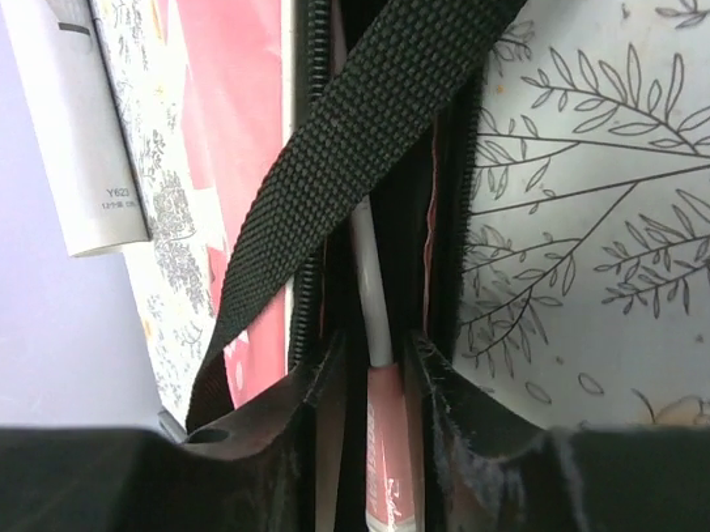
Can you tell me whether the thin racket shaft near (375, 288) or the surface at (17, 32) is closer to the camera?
The thin racket shaft near (375, 288), by the look of it.
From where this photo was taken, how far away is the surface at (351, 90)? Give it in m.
The camera is 0.104m from the surface at (351, 90).
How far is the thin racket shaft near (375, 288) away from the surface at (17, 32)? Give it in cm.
About 44.7cm apart.
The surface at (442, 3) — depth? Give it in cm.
It's 9.4cm away.
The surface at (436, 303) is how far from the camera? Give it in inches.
Its depth is about 5.5in.
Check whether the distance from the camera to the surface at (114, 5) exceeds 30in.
No.
